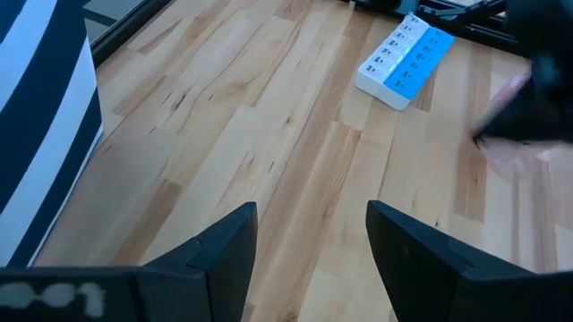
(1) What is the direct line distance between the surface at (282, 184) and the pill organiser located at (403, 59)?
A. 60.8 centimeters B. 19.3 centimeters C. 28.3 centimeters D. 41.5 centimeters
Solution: C
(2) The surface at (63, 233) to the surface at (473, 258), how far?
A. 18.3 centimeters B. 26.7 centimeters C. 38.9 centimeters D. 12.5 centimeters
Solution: C
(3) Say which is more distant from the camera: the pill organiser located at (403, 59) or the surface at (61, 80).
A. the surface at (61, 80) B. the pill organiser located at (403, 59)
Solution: B
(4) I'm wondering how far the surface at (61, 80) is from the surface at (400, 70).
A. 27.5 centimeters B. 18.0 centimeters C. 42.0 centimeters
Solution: C
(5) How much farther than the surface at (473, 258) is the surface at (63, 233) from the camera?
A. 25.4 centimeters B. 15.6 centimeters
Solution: A
